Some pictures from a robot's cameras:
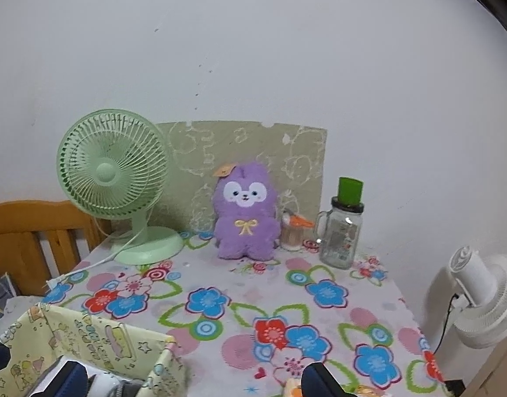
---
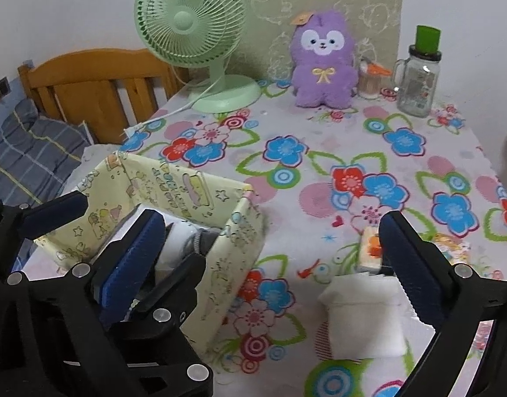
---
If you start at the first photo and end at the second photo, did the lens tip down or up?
Down
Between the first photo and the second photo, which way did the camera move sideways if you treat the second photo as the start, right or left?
Right
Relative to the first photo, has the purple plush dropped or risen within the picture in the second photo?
Risen
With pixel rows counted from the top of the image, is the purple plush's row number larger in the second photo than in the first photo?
No
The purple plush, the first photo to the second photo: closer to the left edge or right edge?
Right edge
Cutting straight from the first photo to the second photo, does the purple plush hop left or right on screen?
Right
